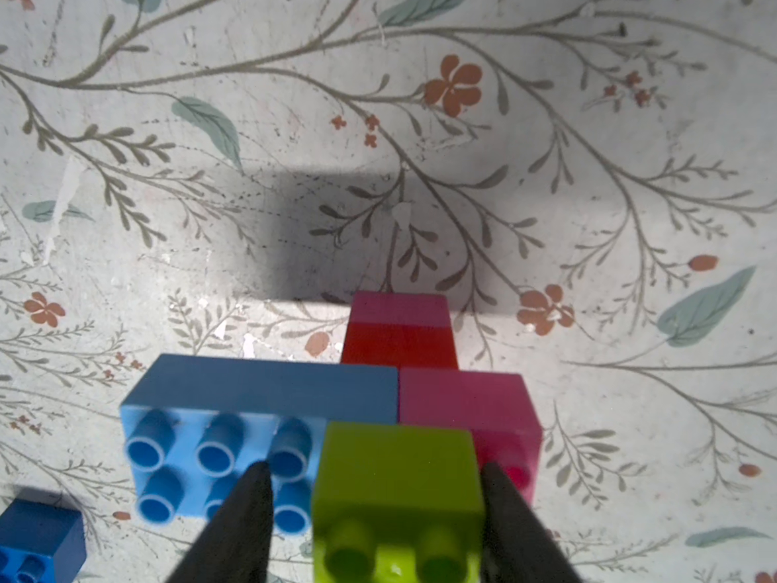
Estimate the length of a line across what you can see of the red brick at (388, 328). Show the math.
True size ~ 3.2 cm
Edge pixels: (347, 327), (452, 332)
Size in the image = sqrt((452 - 347)**2 + (332 - 327)**2) = 105 px
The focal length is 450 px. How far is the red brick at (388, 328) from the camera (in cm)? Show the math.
Distance from the camera = focal length * true size / size in the image = 450 * 3.2 / 105 = 13.7 cm
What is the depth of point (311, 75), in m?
0.129
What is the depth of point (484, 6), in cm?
12.0
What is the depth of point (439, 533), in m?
0.078
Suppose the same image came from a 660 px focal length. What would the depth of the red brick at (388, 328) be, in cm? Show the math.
Distance from the camera = focal length * true size / size in the image = 660 * 3.2 / 105 = 20.1 cm
